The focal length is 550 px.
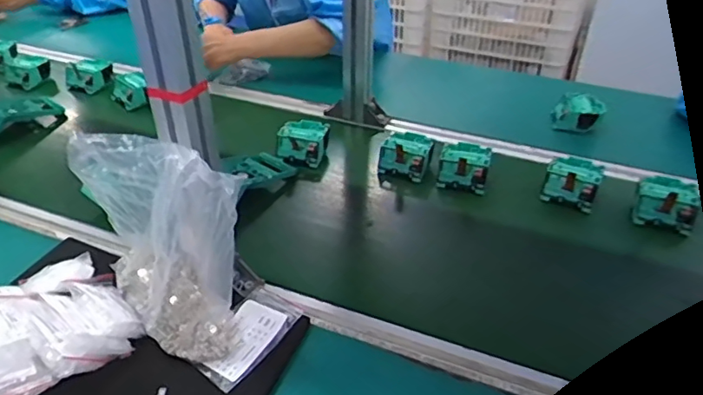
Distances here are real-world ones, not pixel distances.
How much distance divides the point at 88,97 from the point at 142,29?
2.205 ft

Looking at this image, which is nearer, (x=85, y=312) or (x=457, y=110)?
(x=85, y=312)

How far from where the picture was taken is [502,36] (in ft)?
5.178

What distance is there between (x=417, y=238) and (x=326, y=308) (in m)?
0.194

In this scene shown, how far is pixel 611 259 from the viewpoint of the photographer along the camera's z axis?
0.719m

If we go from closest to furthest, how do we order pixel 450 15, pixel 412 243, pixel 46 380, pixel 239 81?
pixel 46 380, pixel 412 243, pixel 239 81, pixel 450 15

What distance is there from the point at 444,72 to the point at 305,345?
0.753 m

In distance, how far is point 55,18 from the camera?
138.6 centimetres

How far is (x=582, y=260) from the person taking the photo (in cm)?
72.8

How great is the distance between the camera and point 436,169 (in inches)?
33.39

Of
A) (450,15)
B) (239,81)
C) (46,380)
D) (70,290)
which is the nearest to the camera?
(46,380)

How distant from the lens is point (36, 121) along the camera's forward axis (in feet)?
3.246

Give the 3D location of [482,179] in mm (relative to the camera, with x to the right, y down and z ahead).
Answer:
(191, -27, 809)

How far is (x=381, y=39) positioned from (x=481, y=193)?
1.718 ft

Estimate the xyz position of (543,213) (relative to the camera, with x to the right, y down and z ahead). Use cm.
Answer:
(27.0, 2.2, 77.8)

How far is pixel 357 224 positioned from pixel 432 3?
1067 mm

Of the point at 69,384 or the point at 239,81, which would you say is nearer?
the point at 69,384

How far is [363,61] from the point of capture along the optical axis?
0.909m

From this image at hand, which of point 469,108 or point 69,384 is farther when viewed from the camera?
point 469,108

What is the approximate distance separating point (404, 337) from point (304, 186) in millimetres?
305

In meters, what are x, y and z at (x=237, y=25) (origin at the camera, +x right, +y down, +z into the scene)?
(-0.271, -0.409, 1.314)

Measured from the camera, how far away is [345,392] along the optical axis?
0.552 meters

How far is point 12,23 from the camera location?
1419 millimetres
